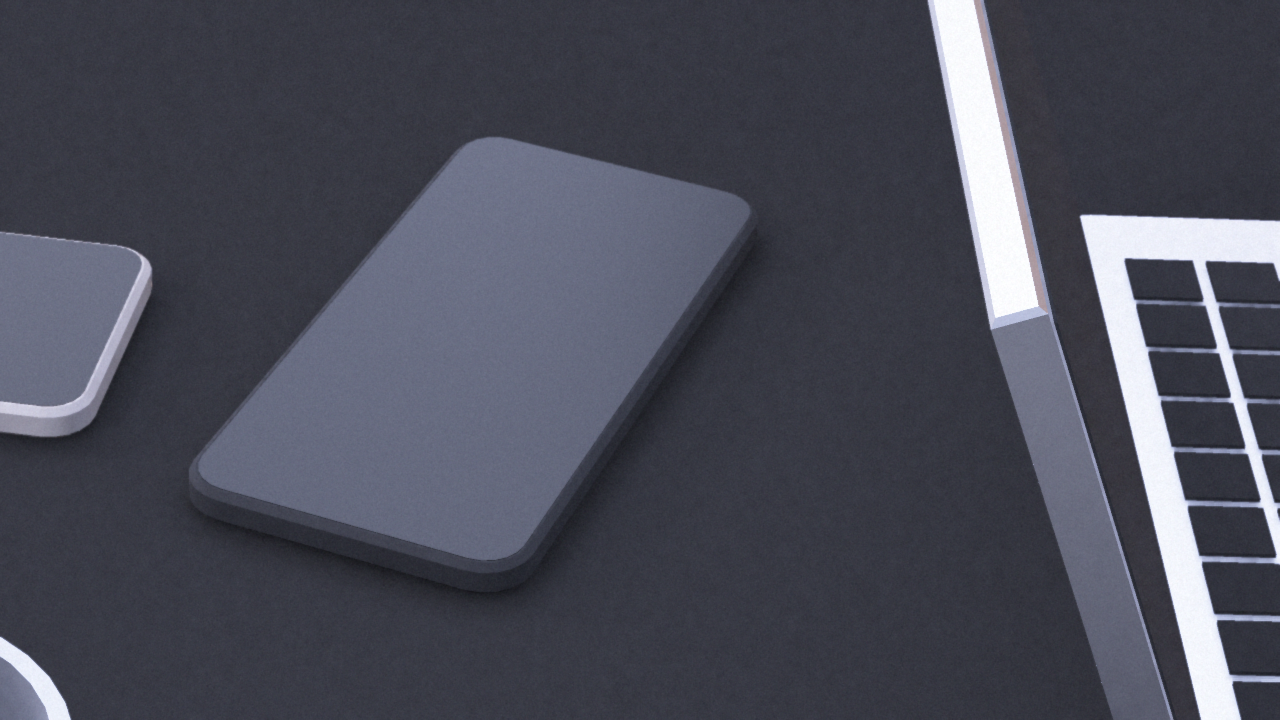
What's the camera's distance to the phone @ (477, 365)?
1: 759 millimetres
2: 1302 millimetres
1: 759 millimetres
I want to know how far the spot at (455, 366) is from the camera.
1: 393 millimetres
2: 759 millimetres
2: 759 millimetres
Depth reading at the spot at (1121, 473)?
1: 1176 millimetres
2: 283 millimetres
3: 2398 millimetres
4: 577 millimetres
4: 577 millimetres
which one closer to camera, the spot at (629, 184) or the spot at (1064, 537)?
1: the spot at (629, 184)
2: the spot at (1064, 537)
2: the spot at (1064, 537)
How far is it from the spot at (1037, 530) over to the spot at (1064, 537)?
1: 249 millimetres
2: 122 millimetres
1: 249 millimetres
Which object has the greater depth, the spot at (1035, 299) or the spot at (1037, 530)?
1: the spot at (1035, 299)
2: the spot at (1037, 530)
2: the spot at (1037, 530)
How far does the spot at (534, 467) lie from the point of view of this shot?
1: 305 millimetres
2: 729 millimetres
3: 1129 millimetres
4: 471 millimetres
2: 729 millimetres
